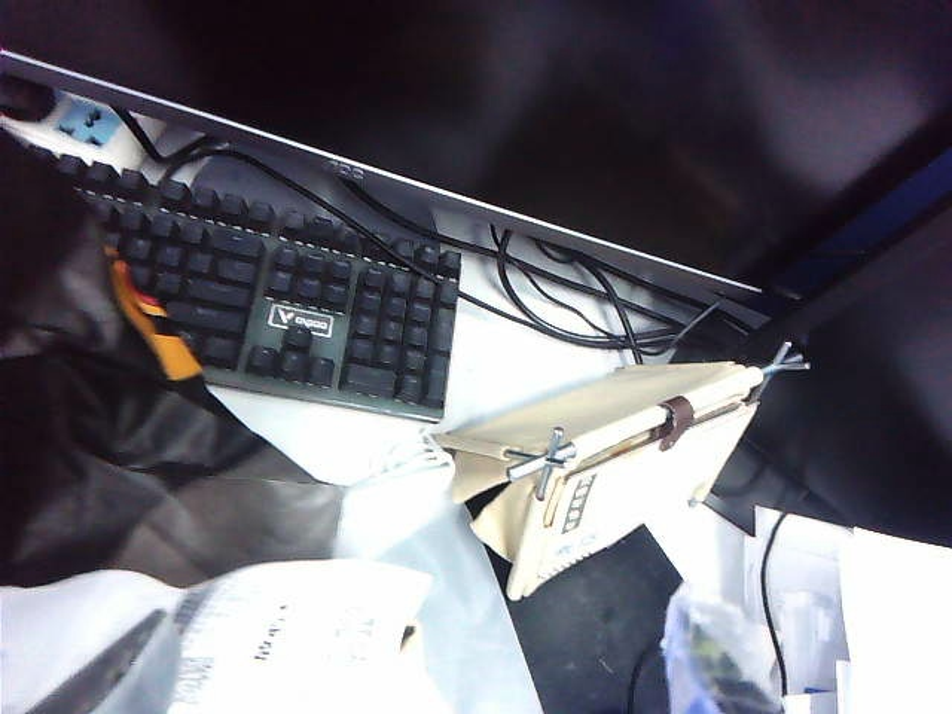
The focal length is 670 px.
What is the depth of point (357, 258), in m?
0.510
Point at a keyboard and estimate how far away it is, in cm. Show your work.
Pixel: (289, 305)
Edges: (223, 385), (266, 202)
Size in the image = sqrt((266 - 223)^2 + (385 - 202)^2) = 188 px
Real size: about 13.7 cm
Distance from the camera = focal length * real size / size in the image = 670 * 13.7 / 188 = 48.8 cm
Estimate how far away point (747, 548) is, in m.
0.573
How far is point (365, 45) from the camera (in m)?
0.345
